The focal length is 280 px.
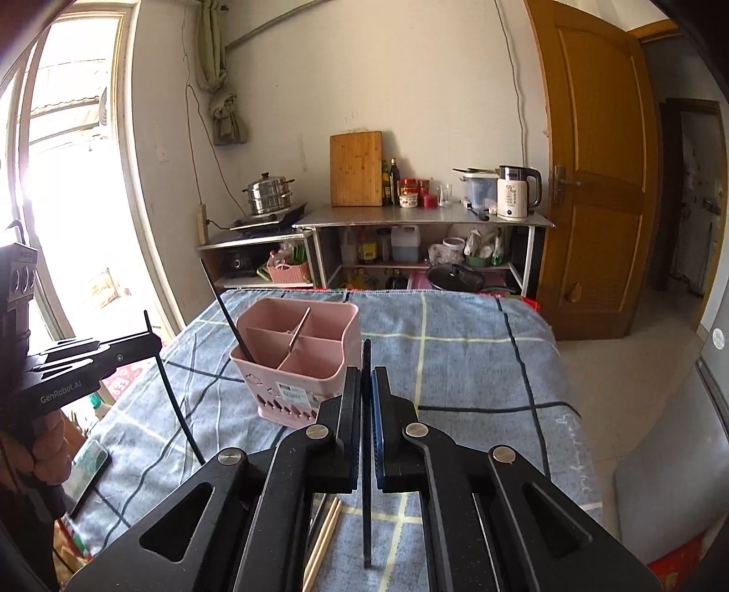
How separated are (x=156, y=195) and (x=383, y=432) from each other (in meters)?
1.575

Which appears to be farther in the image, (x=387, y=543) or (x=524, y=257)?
(x=524, y=257)

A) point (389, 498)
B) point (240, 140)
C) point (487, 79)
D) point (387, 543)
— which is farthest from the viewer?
point (240, 140)

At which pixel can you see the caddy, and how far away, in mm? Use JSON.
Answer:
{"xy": [283, 387], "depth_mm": 299}

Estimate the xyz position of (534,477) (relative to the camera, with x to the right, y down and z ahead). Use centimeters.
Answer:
(4.5, 4.5, 5.3)

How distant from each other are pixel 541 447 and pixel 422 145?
60.60 inches

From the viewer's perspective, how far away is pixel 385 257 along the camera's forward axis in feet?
5.316

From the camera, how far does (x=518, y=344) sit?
0.422 meters

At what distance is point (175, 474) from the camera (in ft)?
0.854

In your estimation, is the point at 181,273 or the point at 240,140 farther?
the point at 240,140

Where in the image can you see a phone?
[89, 462]

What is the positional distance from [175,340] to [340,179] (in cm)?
129.3

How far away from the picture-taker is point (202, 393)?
1.301ft

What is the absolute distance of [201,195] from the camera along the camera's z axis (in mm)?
1354

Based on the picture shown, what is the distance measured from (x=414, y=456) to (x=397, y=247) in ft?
5.049

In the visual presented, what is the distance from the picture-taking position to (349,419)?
86 mm

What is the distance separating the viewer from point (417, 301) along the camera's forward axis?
1.890 feet

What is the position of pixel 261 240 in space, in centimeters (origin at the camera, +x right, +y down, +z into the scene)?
(-50.2, -32.3, 130.2)

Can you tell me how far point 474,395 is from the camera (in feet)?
1.145
